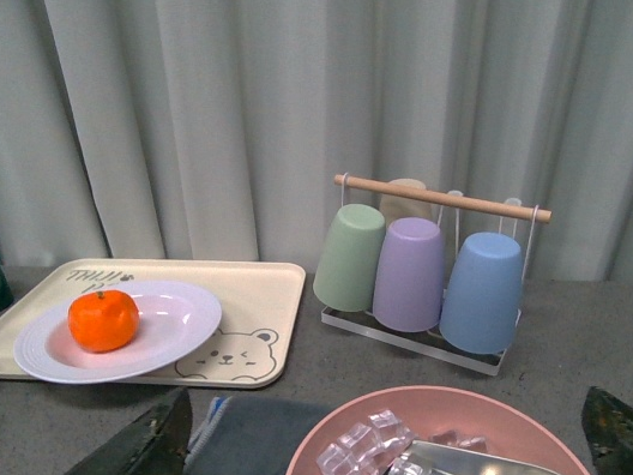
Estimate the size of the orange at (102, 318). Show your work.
True size ≈ 6.9 cm
Edge pixels: (98, 292), (109, 351)
Size in pixels = sqrt((109 - 98)^2 + (351 - 292)^2) = 60 px
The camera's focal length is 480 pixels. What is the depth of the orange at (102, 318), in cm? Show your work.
Depth = focal length * true size / size in pixels = 480 * 6.9 / 60 = 55.2 cm
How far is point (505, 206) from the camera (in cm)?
50.1
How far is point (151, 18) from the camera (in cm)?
57.9
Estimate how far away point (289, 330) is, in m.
0.601
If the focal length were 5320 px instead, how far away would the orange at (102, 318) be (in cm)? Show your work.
Depth = focal length * true size / size in pixels = 5320 * 6.9 / 60 = 611.8 cm
